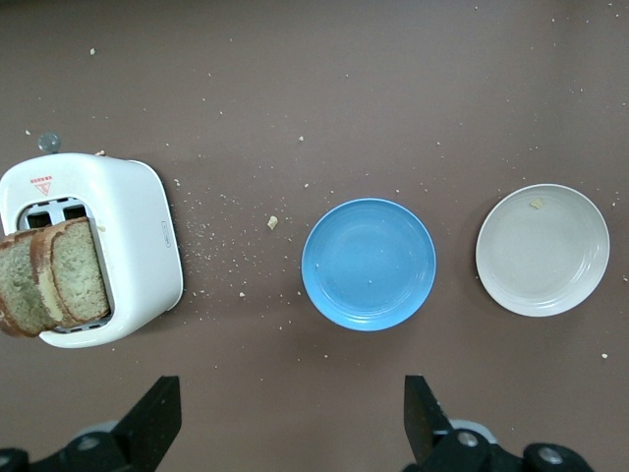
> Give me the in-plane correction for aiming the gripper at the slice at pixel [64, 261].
0.241 meters to the left and 0.023 meters up.
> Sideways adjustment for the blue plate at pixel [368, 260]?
0.085 meters to the right, roughly.
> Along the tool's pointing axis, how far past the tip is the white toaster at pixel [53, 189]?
Around 0.258 meters forward.
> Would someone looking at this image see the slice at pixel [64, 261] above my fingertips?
Yep.
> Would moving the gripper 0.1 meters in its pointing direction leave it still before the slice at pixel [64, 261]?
Yep
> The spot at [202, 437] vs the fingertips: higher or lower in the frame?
The spot at [202, 437] is lower in the frame.
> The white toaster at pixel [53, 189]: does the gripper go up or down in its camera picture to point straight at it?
Move the hand up.
